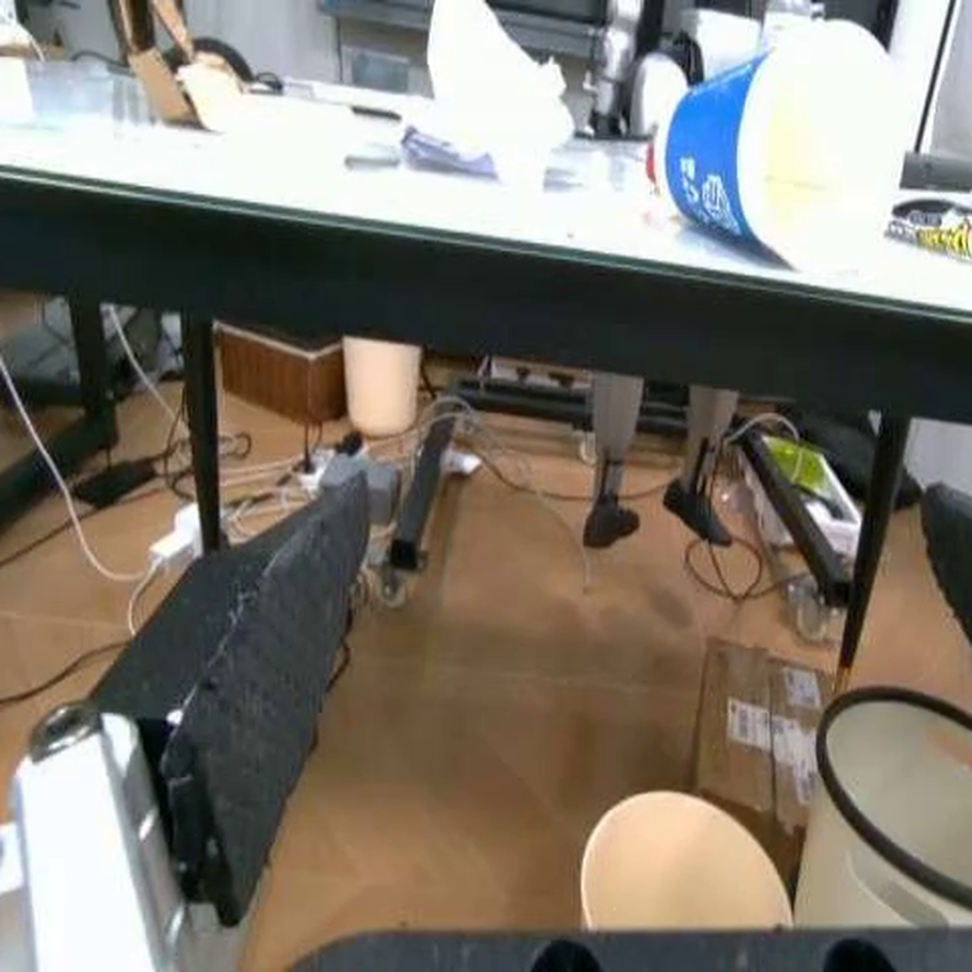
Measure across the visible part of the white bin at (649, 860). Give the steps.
Actual size ~ 21.1 cm
Edge pixels: (584, 860), (768, 860)
Apparent size = 768 - 584 = 184 px
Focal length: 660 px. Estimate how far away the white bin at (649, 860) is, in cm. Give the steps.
Depth = focal length * actual size / apparent size = 660 * 21.1 / 184 = 75.7 cm
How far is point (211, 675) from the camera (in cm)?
7.3
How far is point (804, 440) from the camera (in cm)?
218.0
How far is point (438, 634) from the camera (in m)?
1.39
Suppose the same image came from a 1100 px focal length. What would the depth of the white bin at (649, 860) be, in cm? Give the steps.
Depth = focal length * actual size / apparent size = 1100 * 21.1 / 184 = 126.1 cm
